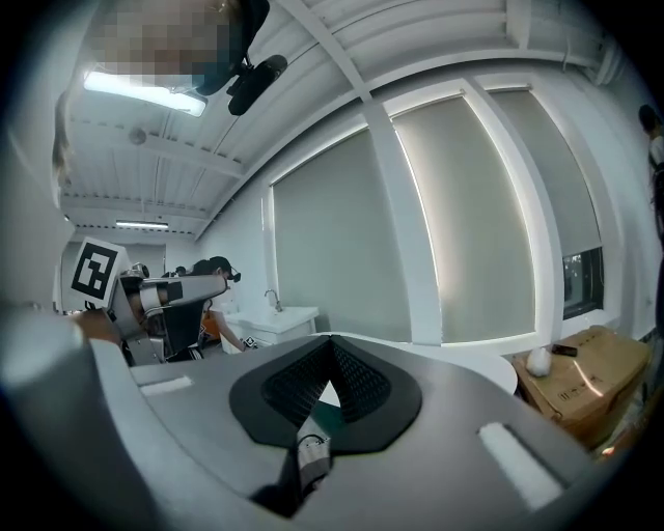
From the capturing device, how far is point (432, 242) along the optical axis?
103.1 cm

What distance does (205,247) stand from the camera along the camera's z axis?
3.32 meters

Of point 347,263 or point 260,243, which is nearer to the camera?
point 347,263

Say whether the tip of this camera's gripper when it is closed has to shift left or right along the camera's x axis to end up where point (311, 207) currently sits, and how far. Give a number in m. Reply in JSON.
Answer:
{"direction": "left", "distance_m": 0.221}

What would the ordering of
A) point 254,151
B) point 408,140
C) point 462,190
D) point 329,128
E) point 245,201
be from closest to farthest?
1. point 462,190
2. point 408,140
3. point 329,128
4. point 254,151
5. point 245,201

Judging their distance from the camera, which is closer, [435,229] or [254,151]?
[435,229]

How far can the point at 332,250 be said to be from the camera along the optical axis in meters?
1.49

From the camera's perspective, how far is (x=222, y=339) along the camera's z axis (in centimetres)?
204.2

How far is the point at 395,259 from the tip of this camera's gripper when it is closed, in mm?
1188

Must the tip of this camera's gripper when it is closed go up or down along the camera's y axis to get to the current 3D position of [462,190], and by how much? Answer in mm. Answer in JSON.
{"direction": "up", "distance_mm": 554}

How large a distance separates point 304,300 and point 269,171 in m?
1.73

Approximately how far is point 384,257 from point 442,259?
43.9 cm

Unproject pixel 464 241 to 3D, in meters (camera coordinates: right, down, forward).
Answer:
(0.917, -0.125, 0.908)

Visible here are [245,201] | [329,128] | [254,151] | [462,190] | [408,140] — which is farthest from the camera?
[245,201]

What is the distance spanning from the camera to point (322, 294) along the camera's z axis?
1.55 m

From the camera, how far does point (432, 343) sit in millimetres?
878

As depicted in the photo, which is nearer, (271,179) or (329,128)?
(329,128)

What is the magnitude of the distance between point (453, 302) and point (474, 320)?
213mm

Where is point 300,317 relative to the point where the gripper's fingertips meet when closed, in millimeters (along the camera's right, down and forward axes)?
(-259, 428, 1118)

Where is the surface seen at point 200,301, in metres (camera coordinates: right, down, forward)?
(-0.160, 0.051, 0.155)

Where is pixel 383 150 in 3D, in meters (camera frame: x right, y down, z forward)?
(0.405, -0.870, 1.087)

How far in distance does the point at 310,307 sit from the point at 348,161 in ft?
4.91

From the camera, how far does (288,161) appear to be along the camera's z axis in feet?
5.49

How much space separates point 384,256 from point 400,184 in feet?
1.86

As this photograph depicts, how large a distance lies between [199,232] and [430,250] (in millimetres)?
4893

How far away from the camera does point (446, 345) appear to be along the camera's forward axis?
0.87 meters

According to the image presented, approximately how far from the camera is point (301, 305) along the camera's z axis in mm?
1696
